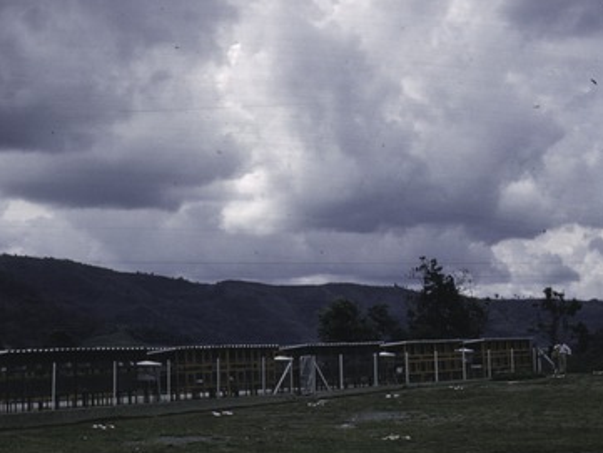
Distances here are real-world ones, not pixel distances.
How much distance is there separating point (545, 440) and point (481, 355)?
45829mm

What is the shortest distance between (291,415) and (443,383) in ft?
74.3

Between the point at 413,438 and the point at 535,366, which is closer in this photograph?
the point at 413,438

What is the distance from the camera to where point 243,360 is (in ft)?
171

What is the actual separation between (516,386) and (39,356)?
83.1ft

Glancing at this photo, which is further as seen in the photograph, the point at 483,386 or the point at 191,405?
the point at 483,386

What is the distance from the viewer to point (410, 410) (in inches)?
1393

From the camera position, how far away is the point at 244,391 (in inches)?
2052

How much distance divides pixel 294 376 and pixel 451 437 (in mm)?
30763

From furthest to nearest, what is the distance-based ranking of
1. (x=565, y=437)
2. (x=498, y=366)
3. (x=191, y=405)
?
(x=498, y=366), (x=191, y=405), (x=565, y=437)

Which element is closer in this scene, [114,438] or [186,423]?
[114,438]

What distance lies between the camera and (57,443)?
2537cm

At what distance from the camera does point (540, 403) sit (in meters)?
35.1

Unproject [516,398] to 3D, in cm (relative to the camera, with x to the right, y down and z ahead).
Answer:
(927, 742, 3881)

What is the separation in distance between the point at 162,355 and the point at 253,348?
207 inches

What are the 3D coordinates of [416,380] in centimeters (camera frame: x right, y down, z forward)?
(782, 1046, 6129)

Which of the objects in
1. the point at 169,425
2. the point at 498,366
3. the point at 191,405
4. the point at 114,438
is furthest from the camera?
the point at 498,366

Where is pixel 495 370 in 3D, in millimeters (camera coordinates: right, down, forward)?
(14439, 10736, 67255)

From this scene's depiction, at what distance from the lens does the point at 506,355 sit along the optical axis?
222 ft

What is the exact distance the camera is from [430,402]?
39.7 meters

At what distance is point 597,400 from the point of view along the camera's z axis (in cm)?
3538

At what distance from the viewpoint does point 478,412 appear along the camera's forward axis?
32592mm

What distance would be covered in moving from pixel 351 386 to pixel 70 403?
724 inches
